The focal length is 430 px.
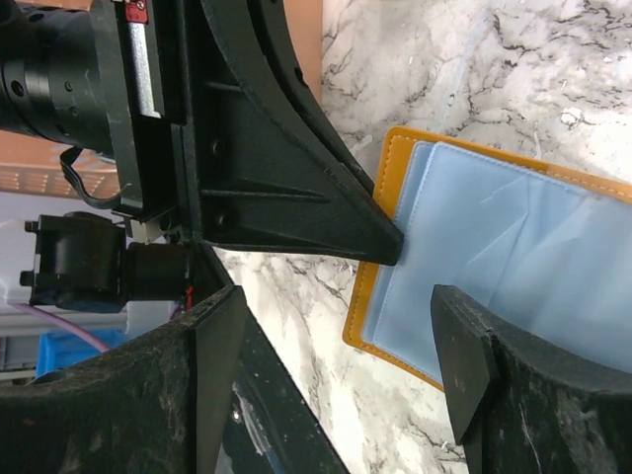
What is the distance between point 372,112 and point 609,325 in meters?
0.173

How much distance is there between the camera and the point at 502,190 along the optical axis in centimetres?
13.9

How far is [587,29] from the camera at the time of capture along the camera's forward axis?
145 millimetres

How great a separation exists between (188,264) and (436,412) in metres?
0.339

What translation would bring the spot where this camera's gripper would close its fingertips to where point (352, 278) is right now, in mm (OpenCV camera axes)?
(13, 6, 104)

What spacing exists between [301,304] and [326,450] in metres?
0.094

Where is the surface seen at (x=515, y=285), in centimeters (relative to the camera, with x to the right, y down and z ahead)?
(6.7, 1.6, 13.6)

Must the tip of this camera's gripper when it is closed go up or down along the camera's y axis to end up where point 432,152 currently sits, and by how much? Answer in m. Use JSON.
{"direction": "up", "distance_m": 0.050}

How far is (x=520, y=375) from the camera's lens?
2.80 inches

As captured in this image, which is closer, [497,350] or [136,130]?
[497,350]

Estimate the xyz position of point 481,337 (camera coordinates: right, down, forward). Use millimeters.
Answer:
(37, 22, 91)

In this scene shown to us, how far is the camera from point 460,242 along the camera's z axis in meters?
0.151

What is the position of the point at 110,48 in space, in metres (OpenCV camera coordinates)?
(-0.063, -0.058, 0.139)

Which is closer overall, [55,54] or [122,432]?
[122,432]

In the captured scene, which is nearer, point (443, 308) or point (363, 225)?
point (443, 308)

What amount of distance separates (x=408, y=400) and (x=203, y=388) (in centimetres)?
13.2

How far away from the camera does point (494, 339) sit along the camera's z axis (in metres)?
0.089

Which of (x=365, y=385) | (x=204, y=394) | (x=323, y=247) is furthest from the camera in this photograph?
(x=365, y=385)

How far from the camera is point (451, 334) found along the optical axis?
117 mm

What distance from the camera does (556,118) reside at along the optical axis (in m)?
0.153

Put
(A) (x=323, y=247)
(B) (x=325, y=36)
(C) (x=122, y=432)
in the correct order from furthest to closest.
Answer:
(B) (x=325, y=36) > (A) (x=323, y=247) > (C) (x=122, y=432)

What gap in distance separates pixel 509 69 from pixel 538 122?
0.096 feet

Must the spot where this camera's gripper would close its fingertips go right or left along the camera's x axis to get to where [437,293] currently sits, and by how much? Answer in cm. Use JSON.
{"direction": "right", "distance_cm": 3.1}

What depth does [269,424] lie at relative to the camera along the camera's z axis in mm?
327

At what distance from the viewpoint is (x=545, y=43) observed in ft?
0.521

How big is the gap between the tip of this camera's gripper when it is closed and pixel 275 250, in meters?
0.039

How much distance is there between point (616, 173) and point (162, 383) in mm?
148
